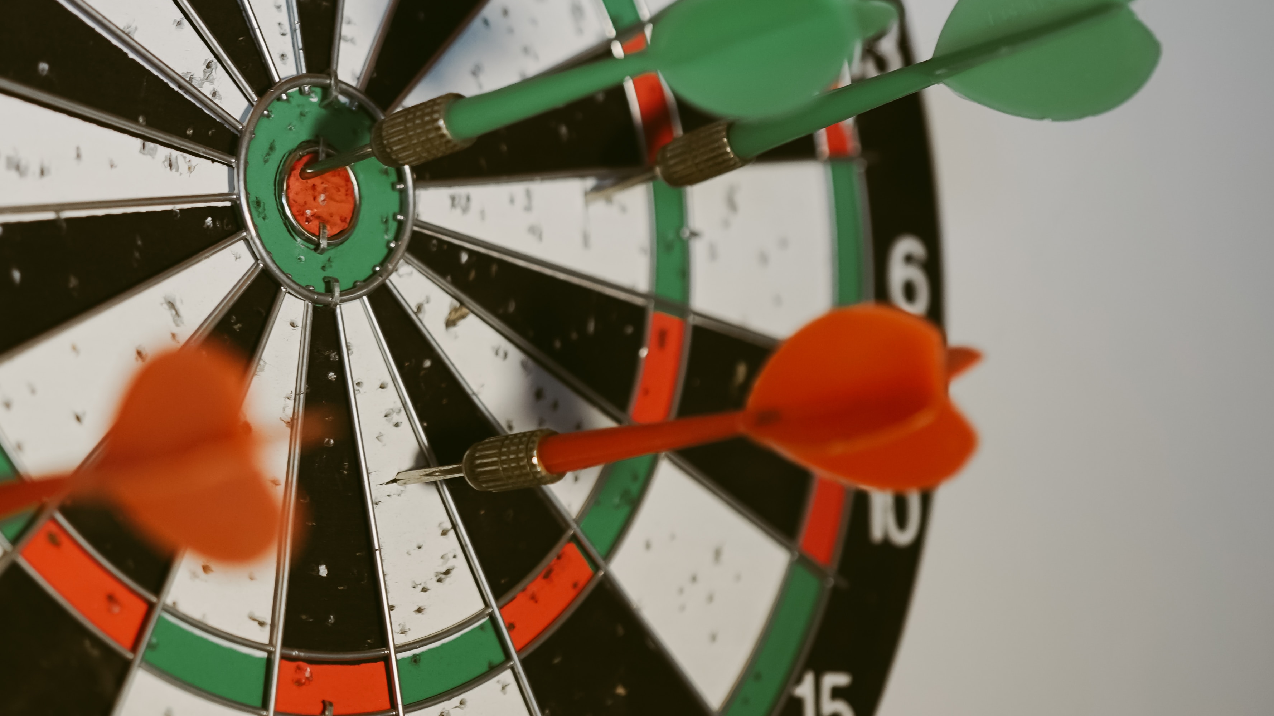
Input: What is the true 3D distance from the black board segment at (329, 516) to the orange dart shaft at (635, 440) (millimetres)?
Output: 60 mm.
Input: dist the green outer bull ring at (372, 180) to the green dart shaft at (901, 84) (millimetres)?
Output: 94 mm.
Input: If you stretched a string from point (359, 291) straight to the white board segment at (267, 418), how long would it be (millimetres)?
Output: 29 mm.
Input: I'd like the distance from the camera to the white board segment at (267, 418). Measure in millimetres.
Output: 307 mm.
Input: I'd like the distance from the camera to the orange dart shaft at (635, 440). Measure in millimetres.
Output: 285 mm.
